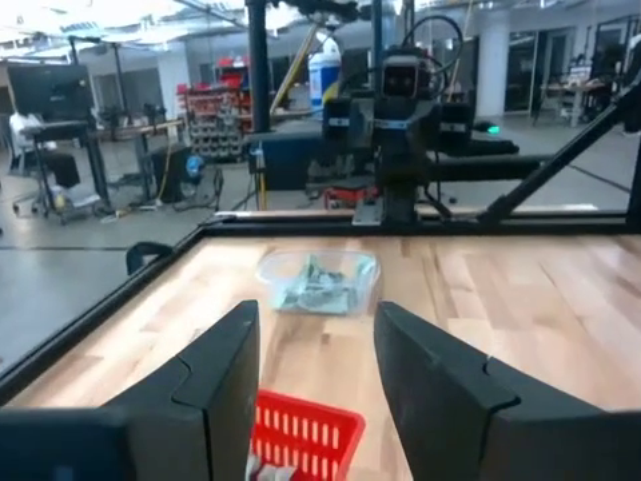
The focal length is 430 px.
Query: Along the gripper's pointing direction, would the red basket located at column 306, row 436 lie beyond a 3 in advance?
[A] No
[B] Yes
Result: B
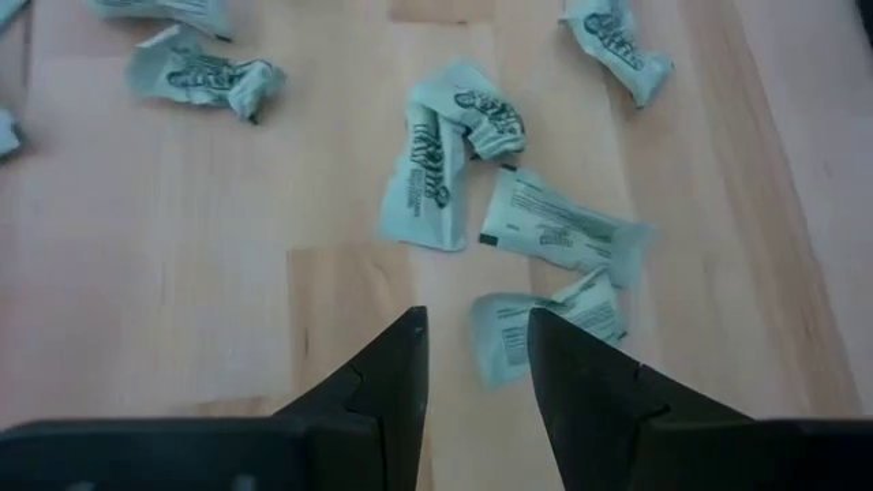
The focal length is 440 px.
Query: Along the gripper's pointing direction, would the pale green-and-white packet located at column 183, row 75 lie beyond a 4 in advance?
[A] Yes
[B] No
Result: B
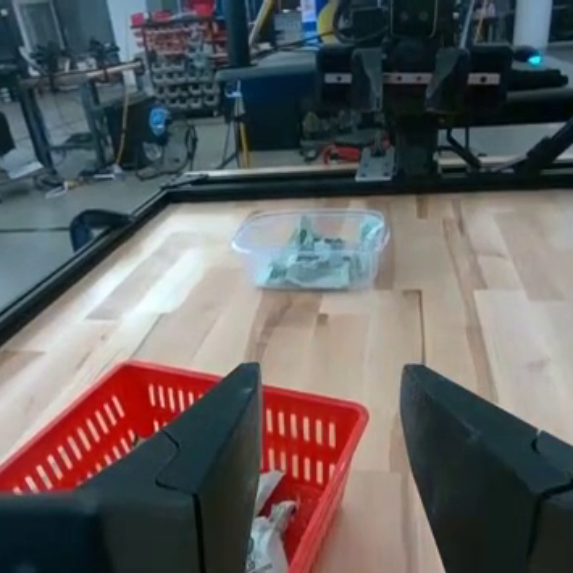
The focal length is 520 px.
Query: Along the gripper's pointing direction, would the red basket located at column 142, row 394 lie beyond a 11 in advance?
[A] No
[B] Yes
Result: A
